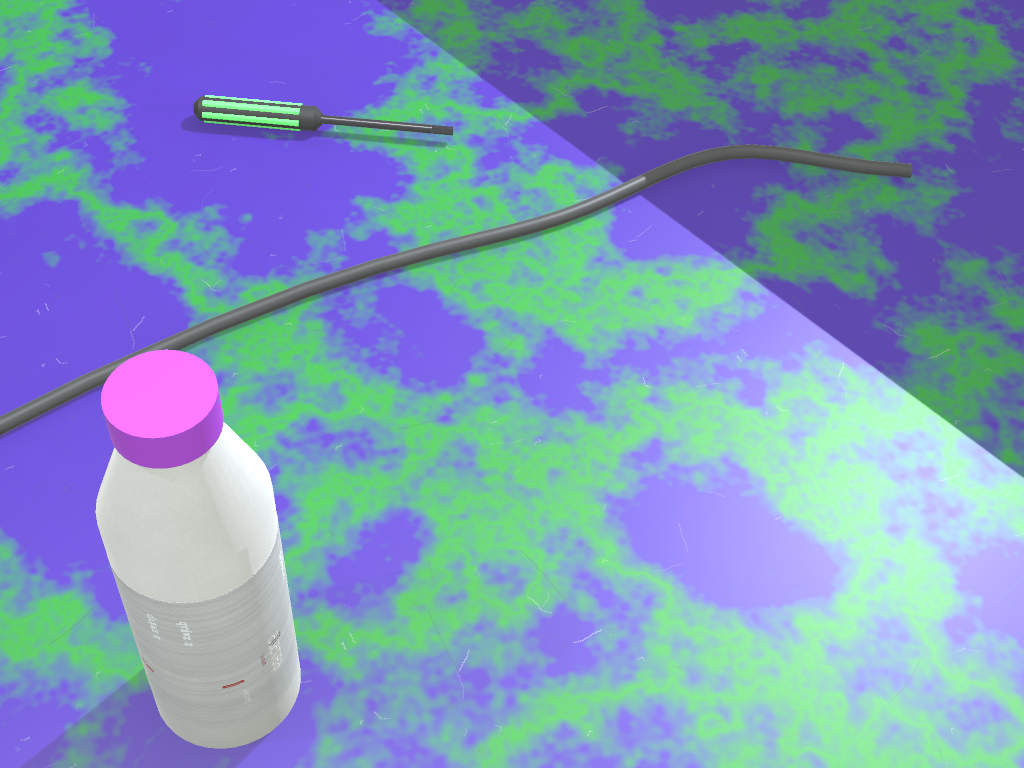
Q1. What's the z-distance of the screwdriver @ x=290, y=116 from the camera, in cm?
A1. Roughly 66.5 cm.

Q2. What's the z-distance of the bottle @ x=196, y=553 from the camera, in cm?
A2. Roughly 38.4 cm.

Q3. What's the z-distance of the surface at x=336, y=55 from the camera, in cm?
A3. Roughly 71.3 cm.

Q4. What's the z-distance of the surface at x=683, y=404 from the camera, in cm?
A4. Roughly 57.4 cm.

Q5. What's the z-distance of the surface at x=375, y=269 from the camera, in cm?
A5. Roughly 61.0 cm.

